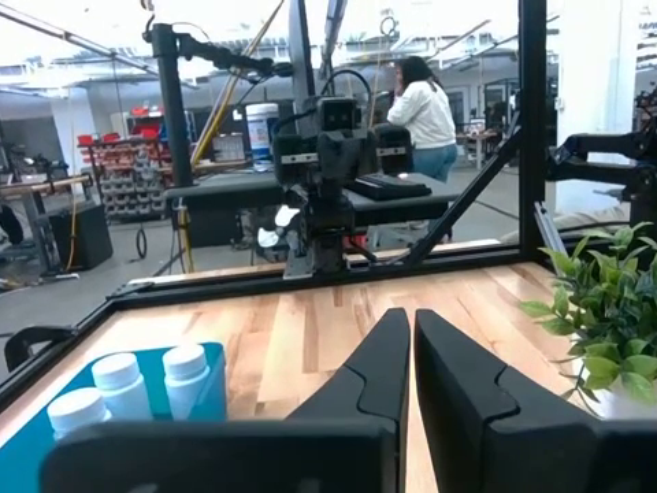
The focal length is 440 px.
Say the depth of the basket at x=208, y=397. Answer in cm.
40.5 cm
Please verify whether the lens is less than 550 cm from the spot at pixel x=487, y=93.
yes
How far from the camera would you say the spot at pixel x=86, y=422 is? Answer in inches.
13.9 in
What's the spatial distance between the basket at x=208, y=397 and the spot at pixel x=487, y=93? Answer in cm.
425.0 cm
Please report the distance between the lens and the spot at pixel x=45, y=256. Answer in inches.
144.1 in
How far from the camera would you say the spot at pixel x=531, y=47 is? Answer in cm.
69.8 cm
